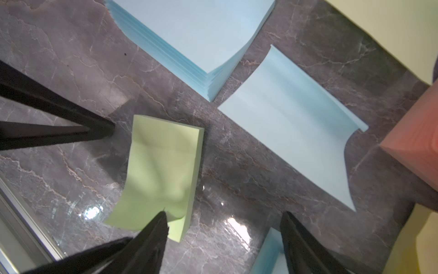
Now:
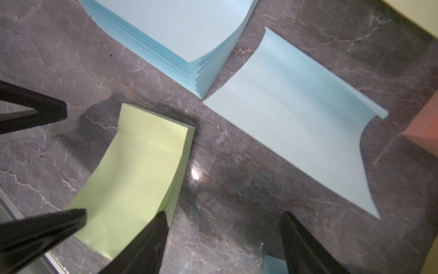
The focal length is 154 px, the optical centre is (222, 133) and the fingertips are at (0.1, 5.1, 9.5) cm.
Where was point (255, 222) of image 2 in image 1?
[251, 215]
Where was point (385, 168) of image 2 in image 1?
[363, 173]
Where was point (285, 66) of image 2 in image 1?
[286, 80]
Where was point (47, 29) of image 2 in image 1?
[61, 23]
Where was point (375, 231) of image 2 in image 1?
[352, 226]
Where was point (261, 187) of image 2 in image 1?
[258, 184]
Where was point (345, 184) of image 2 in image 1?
[331, 185]
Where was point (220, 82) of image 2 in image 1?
[227, 88]
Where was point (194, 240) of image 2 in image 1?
[194, 229]
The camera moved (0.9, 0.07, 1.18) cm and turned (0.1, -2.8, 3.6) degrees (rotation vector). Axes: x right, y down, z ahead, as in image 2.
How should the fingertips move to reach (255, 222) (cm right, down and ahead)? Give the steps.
Match in image 1: (251, 215)
Lens distortion: small
Without the rotation = (251, 215) rotated by (-0.1, 2.8, -3.6) degrees = (264, 214)
Disparity in x = 264 - 255 = 9 px, too small to triangulate
Depth ≈ 10.4 cm
Right of the camera ≈ 2.2 cm
Down from the camera ≈ 5.6 cm
From the fingertips = (right, down, depth) - fingertips = (2.2, 5.6, 10.4) - (0.1, 5.1, 9.5) = (2.1, 0.5, 0.9) cm
Between the fingers? maybe
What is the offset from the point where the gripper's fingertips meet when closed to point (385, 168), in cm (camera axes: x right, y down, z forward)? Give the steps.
Match in image 1: (363, 173)
Lens distortion: small
Without the rotation = (363, 173) rotated by (-0.1, 2.8, -3.6) degrees = (380, 166)
Disparity in x = 380 - 385 = -5 px, too small to triangulate
Depth ≈ 8.9 cm
Right of the camera = (x - centre x) · depth / focal length = (385 - 222) · 8.9 / 154 = 9.4 cm
Down from the camera = (y - centre y) · depth / focal length = (168 - 133) · 8.9 / 154 = 2.0 cm
From the fingertips = (right, down, depth) - fingertips = (9.4, 2.0, 8.9) - (0.1, 5.1, 9.5) = (9.3, -3.1, -0.6) cm
Between the fingers? no
